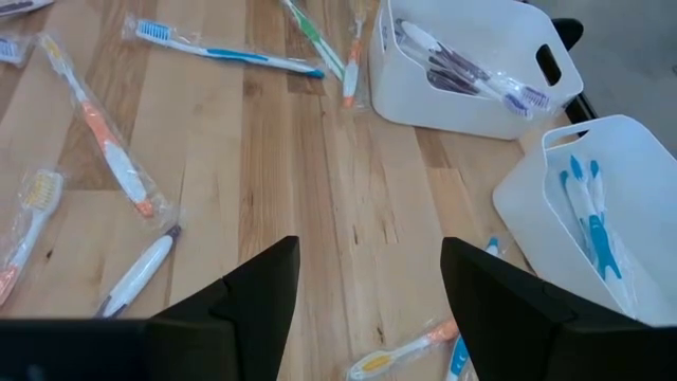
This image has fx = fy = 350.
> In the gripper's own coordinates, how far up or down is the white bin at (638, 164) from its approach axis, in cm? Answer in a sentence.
It's 3cm down in the gripper's frame.
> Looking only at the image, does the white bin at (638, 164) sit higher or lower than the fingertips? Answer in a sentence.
The white bin at (638, 164) is higher in the image.
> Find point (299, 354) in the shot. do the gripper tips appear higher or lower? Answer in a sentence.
The gripper tips are higher in the shot.
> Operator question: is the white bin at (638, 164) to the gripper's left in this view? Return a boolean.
False
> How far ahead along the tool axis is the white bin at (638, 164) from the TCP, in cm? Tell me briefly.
Around 22cm forward.
